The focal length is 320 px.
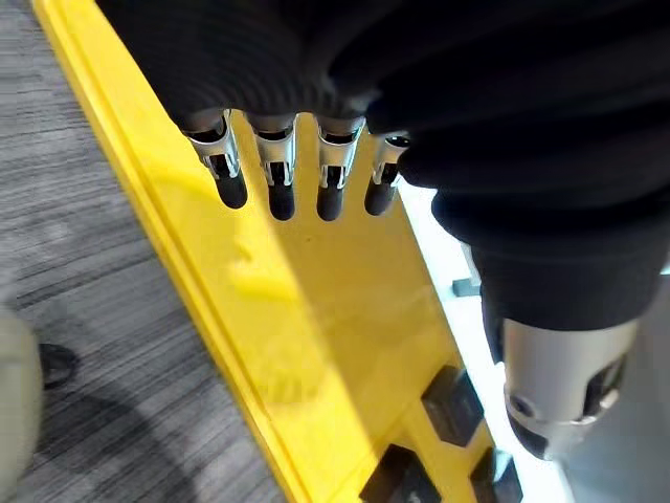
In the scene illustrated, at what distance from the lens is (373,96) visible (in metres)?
0.064

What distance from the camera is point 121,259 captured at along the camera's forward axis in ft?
1.696

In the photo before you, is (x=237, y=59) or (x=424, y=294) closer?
(x=237, y=59)

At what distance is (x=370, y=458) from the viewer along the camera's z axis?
0.491 meters

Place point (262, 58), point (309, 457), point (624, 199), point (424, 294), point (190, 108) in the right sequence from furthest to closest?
point (424, 294) > point (309, 457) > point (190, 108) > point (262, 58) > point (624, 199)

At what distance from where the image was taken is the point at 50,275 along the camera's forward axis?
46.1cm

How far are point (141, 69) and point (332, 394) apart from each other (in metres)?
0.448

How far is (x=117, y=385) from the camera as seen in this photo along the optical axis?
0.495 m

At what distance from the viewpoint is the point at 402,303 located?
566mm

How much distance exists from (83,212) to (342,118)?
0.572 metres

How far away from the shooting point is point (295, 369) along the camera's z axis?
42.7cm

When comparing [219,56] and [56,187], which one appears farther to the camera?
[56,187]

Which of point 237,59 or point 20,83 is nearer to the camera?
point 237,59

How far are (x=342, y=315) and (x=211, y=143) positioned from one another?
0.383 metres

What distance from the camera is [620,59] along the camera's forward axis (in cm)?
3.8

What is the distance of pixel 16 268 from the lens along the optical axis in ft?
1.435

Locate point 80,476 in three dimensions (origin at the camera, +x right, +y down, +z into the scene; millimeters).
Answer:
(-370, 304, 447)

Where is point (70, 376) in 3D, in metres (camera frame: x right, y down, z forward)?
(-0.391, 0.166, 0.460)

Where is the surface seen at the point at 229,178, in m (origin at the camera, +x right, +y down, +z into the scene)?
(-0.051, -0.038, 0.145)

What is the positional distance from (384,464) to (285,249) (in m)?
0.371

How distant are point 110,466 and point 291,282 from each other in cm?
39.1

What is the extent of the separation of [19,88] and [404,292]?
0.675m

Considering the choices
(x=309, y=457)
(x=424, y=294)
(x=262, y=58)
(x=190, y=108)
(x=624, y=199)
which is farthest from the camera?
(x=424, y=294)
